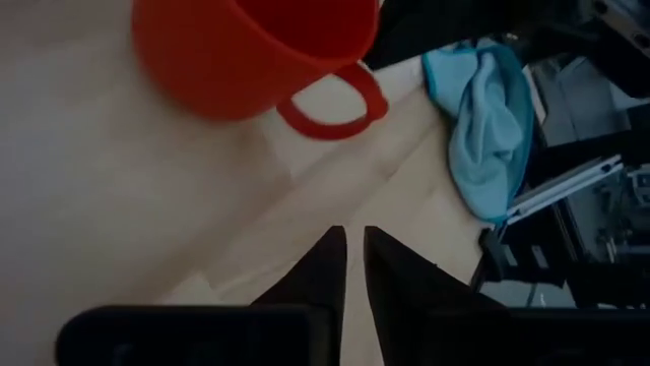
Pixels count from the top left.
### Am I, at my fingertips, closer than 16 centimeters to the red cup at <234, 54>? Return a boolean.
true

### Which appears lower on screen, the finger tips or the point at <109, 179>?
the finger tips

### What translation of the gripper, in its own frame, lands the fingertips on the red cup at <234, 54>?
left 4.3 centimeters, up 6.0 centimeters, forward 2.9 centimeters

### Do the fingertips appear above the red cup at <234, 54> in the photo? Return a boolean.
false

